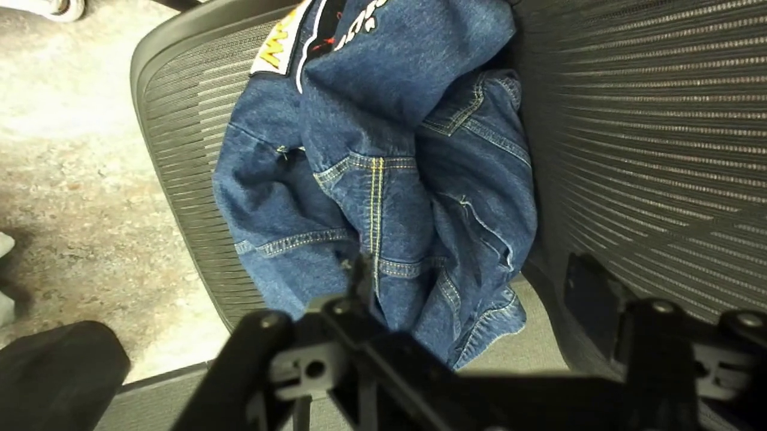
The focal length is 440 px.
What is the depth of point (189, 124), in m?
0.567
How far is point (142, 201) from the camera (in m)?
1.064
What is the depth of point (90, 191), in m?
1.053
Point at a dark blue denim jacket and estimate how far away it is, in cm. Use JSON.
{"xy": [371, 114], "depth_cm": 39.6}
